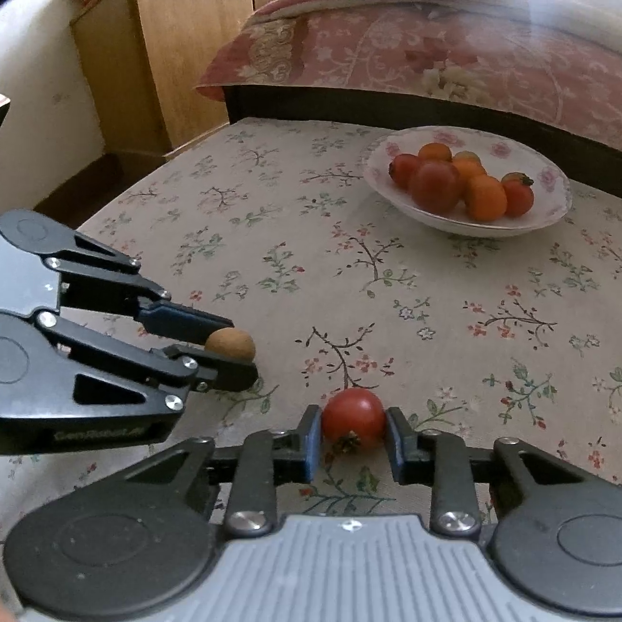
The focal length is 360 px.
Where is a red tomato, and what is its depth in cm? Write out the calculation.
Location: (354, 413)
Edge pixels: (349, 388), (356, 449)
Size in pixels = sqrt((356 - 349)**2 + (449 - 388)**2) = 61 px
True size ~ 2.4 cm
Depth = focal length * true size / size in pixels = 360 * 2.4 / 61 = 14.2 cm
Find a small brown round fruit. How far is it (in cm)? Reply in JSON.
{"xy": [229, 342], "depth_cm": 17.4}
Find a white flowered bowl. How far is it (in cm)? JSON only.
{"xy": [503, 156], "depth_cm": 30.0}
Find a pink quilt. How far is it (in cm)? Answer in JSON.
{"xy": [551, 76], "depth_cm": 24.6}
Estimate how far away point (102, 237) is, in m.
0.29
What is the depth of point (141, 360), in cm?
11.4
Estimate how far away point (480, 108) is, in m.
0.31
